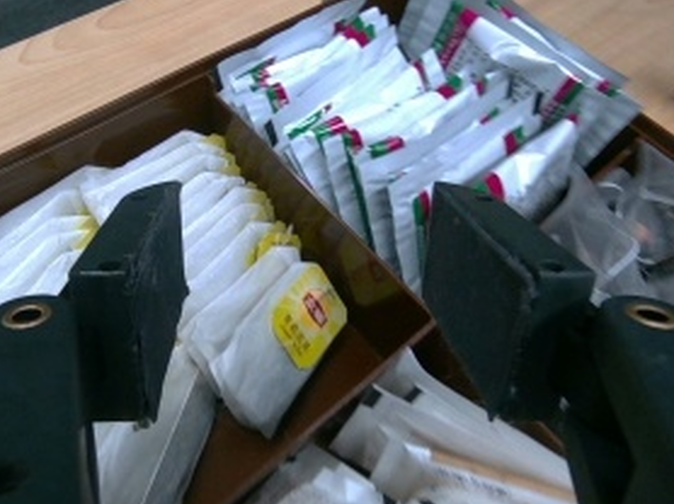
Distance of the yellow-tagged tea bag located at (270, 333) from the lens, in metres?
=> around 0.183 metres
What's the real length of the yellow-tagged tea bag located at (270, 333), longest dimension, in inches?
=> around 2.3 inches
